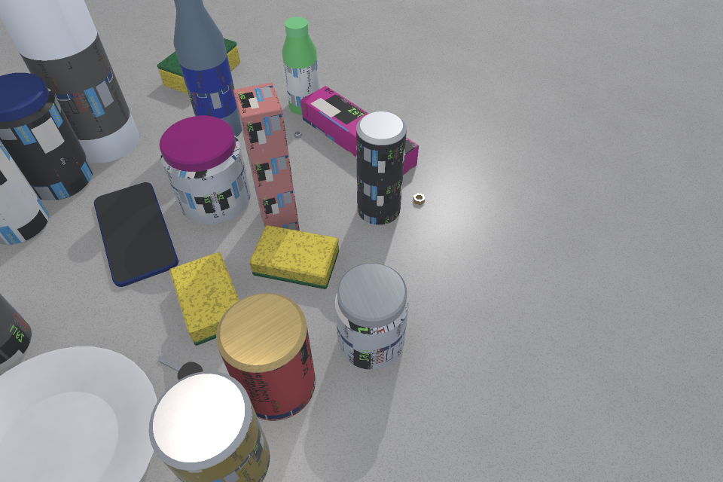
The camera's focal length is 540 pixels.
What's the depth to the sponge @ (x=295, y=257)? Roughly is fine. Don't use digits. -> fifty-nine centimetres
What's the depth to the can @ (x=379, y=166)? Roughly is fine. Don't use digits. -> fifty-seven centimetres
What's the depth to the key @ (x=183, y=369)? Roughly is fine. Don't use digits. -> fifty-three centimetres
What's the depth to the surface at (x=279, y=146)? Roughly is fine. Don't use digits. -> fifty-four centimetres
What's the depth to the surface at (x=121, y=31)? Roughly is fine. Don't use digits. -> ninety-three centimetres
What's the depth to the surface at (x=263, y=176)? Roughly is fine. Don't use digits. -> fifty-seven centimetres
How far from the camera would you say the surface at (x=154, y=461) is? Roughly is fine. Don't use digits. -> forty-eight centimetres
